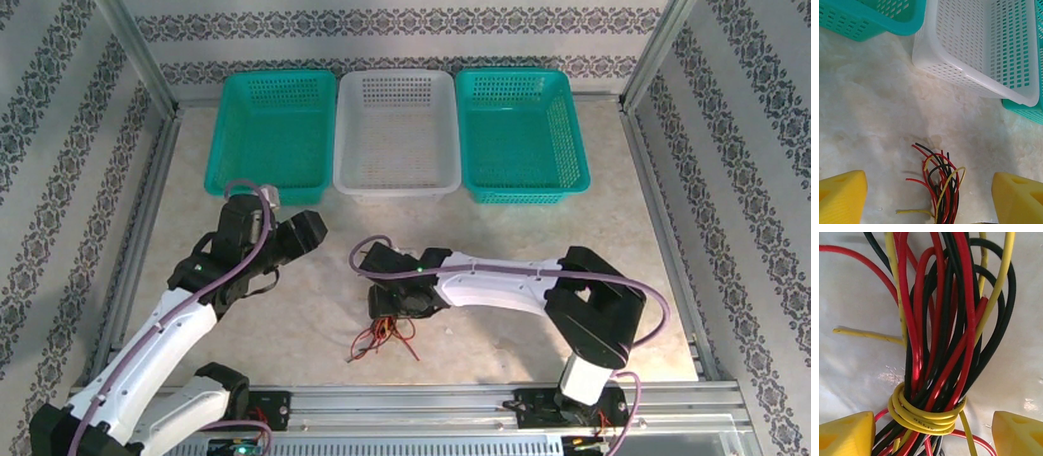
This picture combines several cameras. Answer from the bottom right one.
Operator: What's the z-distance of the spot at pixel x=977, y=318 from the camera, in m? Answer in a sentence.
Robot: The spot at pixel x=977, y=318 has a depth from the camera of 0.077 metres.
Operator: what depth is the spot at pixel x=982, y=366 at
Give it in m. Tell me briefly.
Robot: The spot at pixel x=982, y=366 sits 0.086 metres from the camera.
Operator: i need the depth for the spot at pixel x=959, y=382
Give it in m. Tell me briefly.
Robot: The spot at pixel x=959, y=382 sits 0.081 metres from the camera.
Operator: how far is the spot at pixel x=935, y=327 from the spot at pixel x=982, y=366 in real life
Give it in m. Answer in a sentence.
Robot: The 3D distance between the spot at pixel x=982, y=366 and the spot at pixel x=935, y=327 comes to 0.028 metres.
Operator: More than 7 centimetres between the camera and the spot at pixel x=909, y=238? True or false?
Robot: True.
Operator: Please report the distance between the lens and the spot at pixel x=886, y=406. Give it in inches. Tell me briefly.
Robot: The depth of the spot at pixel x=886, y=406 is 5.2 inches.
